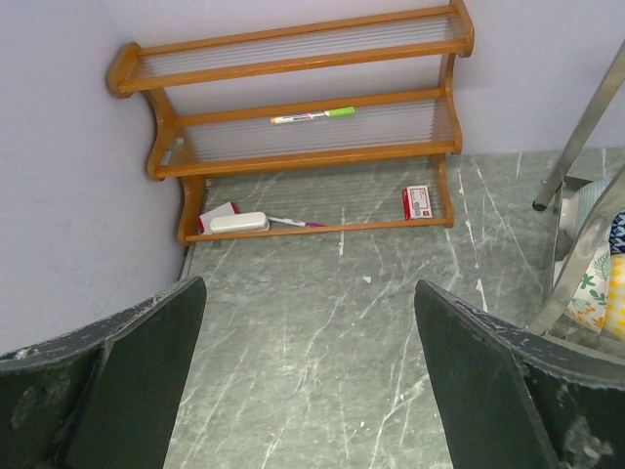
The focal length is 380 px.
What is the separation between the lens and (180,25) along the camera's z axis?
56.9 centimetres

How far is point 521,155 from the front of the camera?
0.739 meters

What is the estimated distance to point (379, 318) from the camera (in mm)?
605

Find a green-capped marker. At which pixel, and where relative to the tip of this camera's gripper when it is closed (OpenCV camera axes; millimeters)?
(312, 114), offset (1, -226, 499)

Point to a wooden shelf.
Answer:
[303,147]

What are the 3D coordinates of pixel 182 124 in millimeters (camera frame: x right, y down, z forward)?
(-236, -206, 696)

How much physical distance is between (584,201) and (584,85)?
22.9 centimetres

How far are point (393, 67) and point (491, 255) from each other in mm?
349

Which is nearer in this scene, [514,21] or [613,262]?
[613,262]

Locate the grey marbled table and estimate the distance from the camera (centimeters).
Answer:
(321, 323), 61.3 centimeters

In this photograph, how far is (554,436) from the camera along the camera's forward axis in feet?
0.218

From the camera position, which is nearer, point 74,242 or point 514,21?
point 74,242

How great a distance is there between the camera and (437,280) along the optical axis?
626mm

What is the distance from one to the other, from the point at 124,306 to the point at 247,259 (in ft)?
0.715

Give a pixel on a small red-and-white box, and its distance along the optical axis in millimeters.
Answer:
(417, 201), 682 millimeters

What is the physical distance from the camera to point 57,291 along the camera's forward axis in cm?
44.2

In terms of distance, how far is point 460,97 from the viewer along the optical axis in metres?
0.656

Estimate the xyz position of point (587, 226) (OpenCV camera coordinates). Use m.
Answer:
(0.281, -0.011, 0.385)

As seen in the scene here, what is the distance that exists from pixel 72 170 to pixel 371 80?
46.6cm

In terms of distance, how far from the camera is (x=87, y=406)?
6.9cm

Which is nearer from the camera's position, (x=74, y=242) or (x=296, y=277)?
(x=74, y=242)
